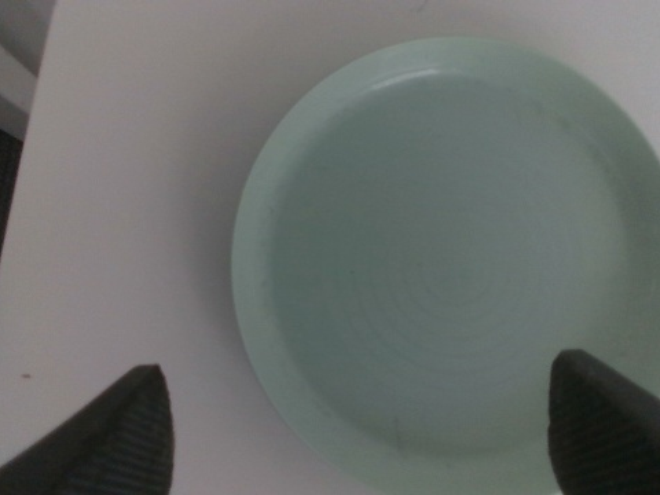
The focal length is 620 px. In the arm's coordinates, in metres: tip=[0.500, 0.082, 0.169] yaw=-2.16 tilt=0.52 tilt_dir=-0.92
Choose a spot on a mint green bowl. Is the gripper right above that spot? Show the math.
Mint green bowl: at (462, 248)
Spot straight below the gripper: (297, 366)
Gap right in the image ≈ 0.074 m
Gap up in the image ≈ 0.048 m
Image right, in the arm's axes = (cos(yaw), sin(yaw)) = (cos(-2.16), sin(-2.16)) = (-0.556, -0.831)
Image up, in the arm's axes = (-sin(yaw), cos(yaw)) = (0.831, -0.556)
Move = gap right · image right + gap up · image up = 0.074 · (-0.556, -0.831) + 0.048 · (0.831, -0.556) = (-0.001, -0.088) m
New position = tip + move = (0.500, 0.082) + (-0.001, -0.088) = (0.499, -0.006) m
Distance to move = √((-0.001)² + (-0.088)²) = 0.088 m
Lined up (within 0.02 m)? 0.088 ≥ 0.02, so no
